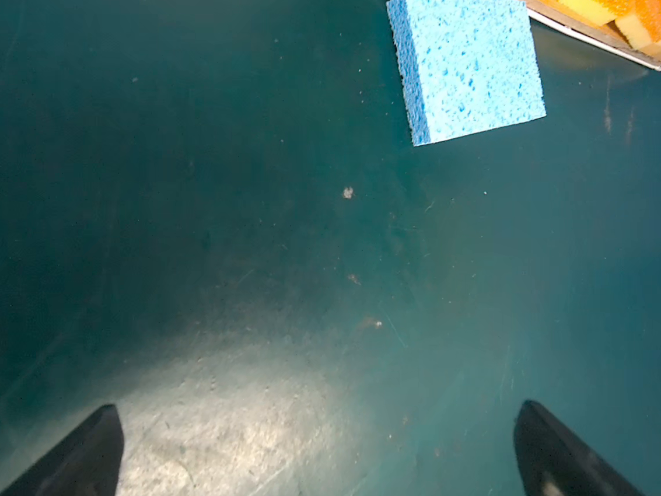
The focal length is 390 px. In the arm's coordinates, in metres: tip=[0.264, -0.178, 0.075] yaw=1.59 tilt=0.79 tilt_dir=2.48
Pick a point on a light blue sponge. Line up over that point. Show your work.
Light blue sponge: at (463, 38)
Spot straight below the gripper: (221, 353)
Error right in the picture ≈ 0.132 m
Error up in the picture ≈ 0.144 m
Picture right, in the arm's axes = (cos(yaw), sin(yaw)) = (cos(1.59), sin(1.59)) = (-0.019, 1.000)
Picture up, in the arm's axes = (-sin(yaw), cos(yaw)) = (-1.000, -0.019)
Move = error right × picture right + error up × picture up = 0.132 × (-0.019, 1.000) + 0.144 × (-1.000, -0.019) = (-0.147, 0.129) m
Target = tip + move = (0.264, -0.178) + (-0.147, 0.129) = (0.117, -0.049) m
Length of the move = √((-0.147)² + 0.129²) = 0.196 m
Lined up before moving (within 0.02 m)? 0.196 ≥ 0.02, so no
